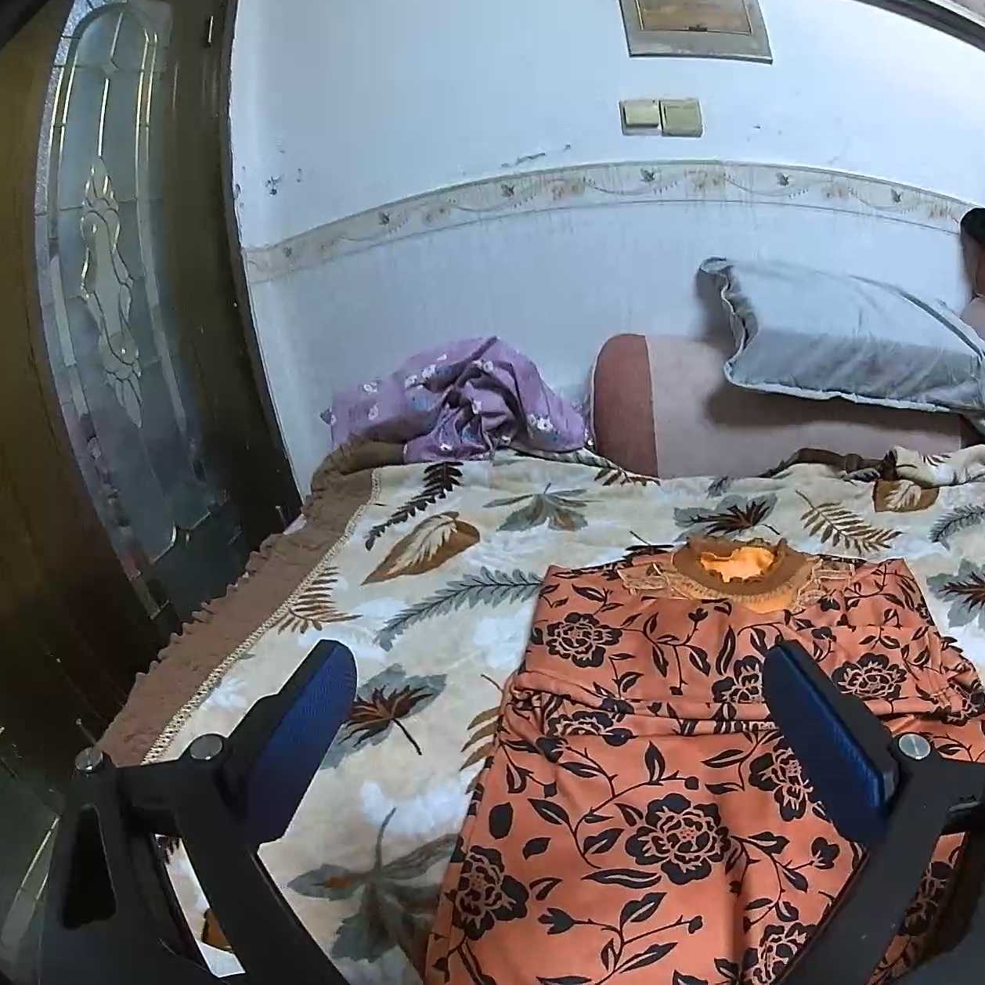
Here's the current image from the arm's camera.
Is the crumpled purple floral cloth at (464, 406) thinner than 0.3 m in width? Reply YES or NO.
YES.
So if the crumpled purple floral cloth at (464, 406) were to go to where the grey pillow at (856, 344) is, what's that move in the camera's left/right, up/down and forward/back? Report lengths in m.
Right: 0.623 m; up: 0.091 m; back: 0.154 m.
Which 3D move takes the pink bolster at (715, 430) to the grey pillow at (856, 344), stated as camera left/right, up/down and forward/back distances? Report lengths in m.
Right: 0.211 m; up: 0.130 m; back: 0.135 m.
